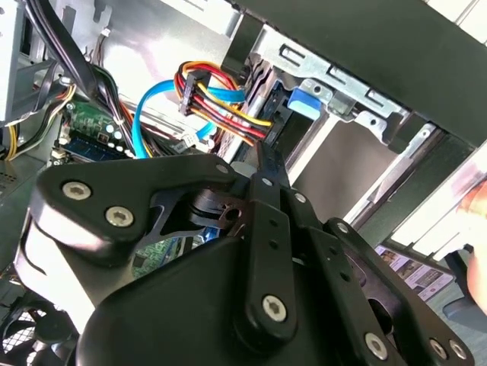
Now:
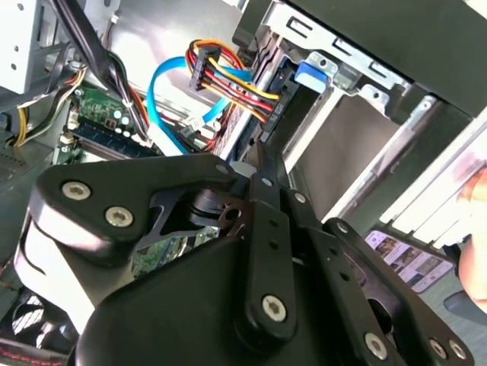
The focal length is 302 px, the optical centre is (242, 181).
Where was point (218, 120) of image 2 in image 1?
[211, 137]
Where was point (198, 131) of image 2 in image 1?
[193, 145]
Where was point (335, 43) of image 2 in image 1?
[329, 72]
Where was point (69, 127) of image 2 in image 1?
[61, 142]
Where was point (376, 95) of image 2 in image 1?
[373, 122]
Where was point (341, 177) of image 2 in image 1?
[338, 197]
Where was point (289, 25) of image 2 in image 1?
[280, 53]
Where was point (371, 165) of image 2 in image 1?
[368, 193]
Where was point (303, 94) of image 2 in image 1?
[297, 122]
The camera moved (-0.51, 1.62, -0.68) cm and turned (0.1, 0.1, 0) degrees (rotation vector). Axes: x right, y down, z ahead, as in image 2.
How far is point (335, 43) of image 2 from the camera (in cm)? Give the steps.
Match in image 1: (329, 72)
Lens distortion: small
Without the rotation = (329, 72) rotated by (-0.1, -0.1, 0) degrees = (328, 73)
Parallax in y = 73 - 43 = 30 px
Pixels from centre = 73 - 181 = -108 px
Depth = (focal length × move down - pixels from centre × move ahead) / parallax = (302 × 1.62 - (-108) × (-0.68)) / 30 = (489.24 - 73.44) / 30 = 415.8 / 30 = 13.9 cm
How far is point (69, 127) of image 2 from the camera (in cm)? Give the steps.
Match in image 1: (61, 142)
Lens distortion: small
Without the rotation = (61, 142) rotated by (-0.1, -0.1, 0) degrees = (60, 142)
Parallax in y = 142 - 127 = 15 px
Pixels from centre = 142 - 181 = -39 px
Depth = (focal length × move down - pixels from centre × move ahead) / parallax = (302 × 1.62 - (-39) × (-0.68)) / 15 = (489.24 - 26.52) / 15 = 462.72 / 15 = 30.8 cm
